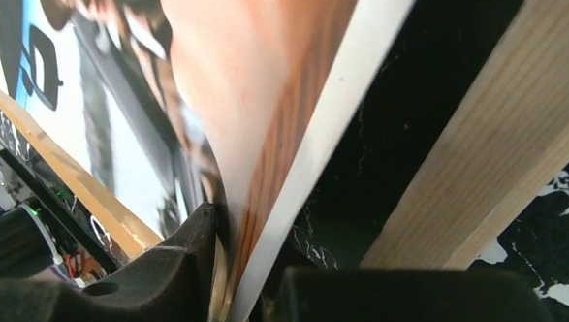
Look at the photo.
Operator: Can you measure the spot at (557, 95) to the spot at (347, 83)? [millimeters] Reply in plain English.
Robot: Taking depth into account, the spot at (557, 95) and the spot at (347, 83) are 40 millimeters apart.
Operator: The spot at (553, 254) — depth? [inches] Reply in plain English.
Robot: The spot at (553, 254) sits 4 inches from the camera.
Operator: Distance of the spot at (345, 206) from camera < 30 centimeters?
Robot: yes
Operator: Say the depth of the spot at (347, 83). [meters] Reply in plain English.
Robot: The distance from the camera to the spot at (347, 83) is 0.10 meters.
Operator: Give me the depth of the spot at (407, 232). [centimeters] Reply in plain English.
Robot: The distance between the lens and the spot at (407, 232) is 9 centimeters.
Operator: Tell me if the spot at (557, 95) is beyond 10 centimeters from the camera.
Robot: no
